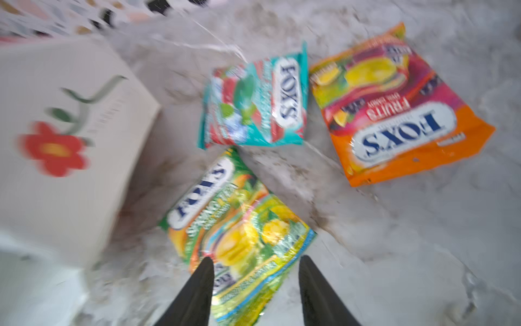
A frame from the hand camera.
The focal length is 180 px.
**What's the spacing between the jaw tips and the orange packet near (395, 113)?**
about 8 inches

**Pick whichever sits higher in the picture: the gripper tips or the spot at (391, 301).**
the gripper tips

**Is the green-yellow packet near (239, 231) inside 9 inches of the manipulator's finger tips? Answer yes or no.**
yes

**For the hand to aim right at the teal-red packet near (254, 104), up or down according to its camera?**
up

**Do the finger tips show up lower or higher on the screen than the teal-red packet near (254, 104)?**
lower

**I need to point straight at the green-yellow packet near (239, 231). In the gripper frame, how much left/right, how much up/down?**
1 inch to the left, 3 inches down

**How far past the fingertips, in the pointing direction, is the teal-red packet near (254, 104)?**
about 7 inches

